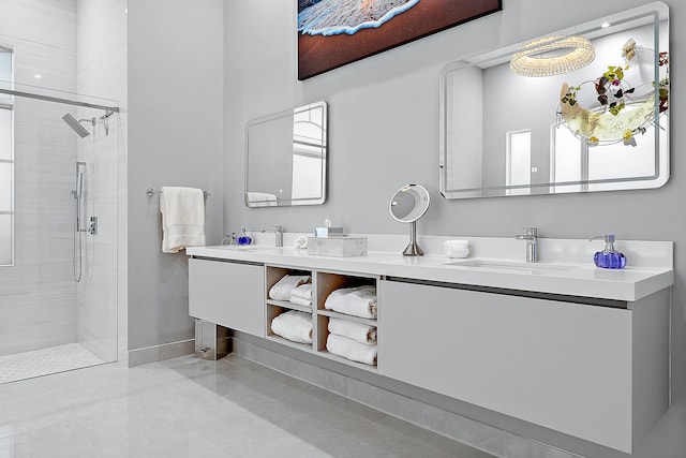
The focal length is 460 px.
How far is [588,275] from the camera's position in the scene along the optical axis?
1333mm

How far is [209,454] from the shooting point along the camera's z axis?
1895mm

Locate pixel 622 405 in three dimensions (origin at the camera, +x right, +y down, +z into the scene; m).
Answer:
(0.72, 0.45, 1.19)

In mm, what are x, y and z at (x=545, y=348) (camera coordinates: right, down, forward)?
(576, 339, 1325)

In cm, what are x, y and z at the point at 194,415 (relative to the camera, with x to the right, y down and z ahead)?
(-73, 91, 227)

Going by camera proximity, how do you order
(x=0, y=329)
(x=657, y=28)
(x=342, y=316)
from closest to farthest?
1. (x=657, y=28)
2. (x=342, y=316)
3. (x=0, y=329)

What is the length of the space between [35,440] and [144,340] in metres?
1.11

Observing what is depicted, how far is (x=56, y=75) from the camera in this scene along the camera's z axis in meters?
3.46

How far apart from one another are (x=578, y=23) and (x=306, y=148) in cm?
156

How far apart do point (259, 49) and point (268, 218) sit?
115cm

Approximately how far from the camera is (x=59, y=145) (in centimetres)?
304

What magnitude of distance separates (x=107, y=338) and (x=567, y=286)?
2991mm

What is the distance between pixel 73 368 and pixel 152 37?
225 centimetres

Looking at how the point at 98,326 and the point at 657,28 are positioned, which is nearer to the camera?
the point at 657,28

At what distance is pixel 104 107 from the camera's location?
3145 millimetres

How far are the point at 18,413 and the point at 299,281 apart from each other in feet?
5.06

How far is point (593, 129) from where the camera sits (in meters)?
1.67

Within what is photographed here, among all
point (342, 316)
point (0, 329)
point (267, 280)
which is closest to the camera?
point (342, 316)

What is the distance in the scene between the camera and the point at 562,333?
1.29 meters

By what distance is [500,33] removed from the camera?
194 centimetres

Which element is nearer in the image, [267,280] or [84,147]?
[267,280]

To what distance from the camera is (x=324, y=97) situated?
8.93ft
